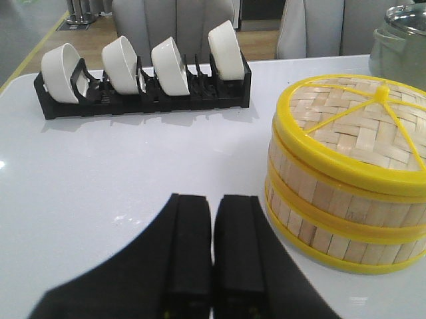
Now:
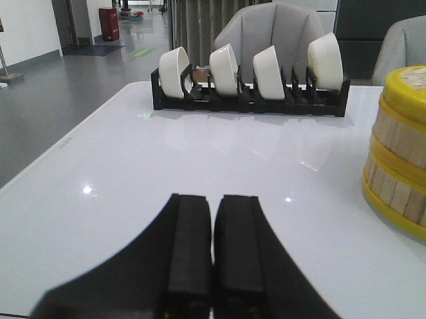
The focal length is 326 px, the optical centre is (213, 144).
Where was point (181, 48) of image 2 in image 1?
[66, 43]
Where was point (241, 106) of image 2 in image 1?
[146, 106]
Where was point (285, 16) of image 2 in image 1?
out of view
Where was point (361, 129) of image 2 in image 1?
[264, 122]
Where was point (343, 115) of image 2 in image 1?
[248, 106]
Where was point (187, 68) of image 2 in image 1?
[77, 65]
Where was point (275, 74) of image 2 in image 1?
[176, 71]
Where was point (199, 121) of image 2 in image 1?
[101, 130]
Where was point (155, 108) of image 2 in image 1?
[47, 118]
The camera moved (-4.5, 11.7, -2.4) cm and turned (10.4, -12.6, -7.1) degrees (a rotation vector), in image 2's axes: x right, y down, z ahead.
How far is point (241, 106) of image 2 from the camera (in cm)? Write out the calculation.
Same point in image 1: (146, 106)
Lens distortion: small
With the camera's turn undone = (146, 106) rotated by (-10.4, 12.6, 7.1) degrees = (220, 162)
Shift in y = 162 - 106 = 56 px
Pixels from centre = 162 - 144 = 18 px
Depth = (focal length × move down - pixels from centre × move ahead) / shift = (326 × 11.7 - 18 × (-2.4)) / 56 = (3814.2 - (-43.2)) / 56 = 3857.4 / 56 = 68.9 cm
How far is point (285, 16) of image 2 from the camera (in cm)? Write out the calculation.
Same point in image 1: out of view, so can't triangulate
Depth ≈ 145.9 cm
